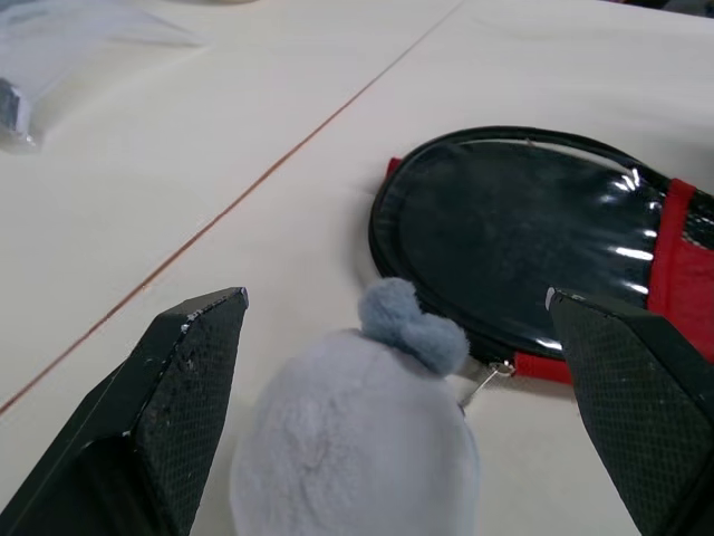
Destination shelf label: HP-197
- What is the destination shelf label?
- HP-197
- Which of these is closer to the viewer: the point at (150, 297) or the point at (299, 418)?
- the point at (299, 418)
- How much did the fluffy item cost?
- Can't tell from the photo.
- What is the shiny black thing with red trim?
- It looks like a pouch or case.
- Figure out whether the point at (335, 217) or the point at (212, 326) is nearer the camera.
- the point at (212, 326)
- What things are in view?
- A fluffy pale plush item, a black and red pouch, a clear plastic bag and two black gripper fingers are at a white table.
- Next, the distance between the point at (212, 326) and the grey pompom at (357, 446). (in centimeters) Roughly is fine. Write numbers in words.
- five centimetres
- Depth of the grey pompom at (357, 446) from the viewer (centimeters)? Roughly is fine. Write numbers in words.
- ten centimetres
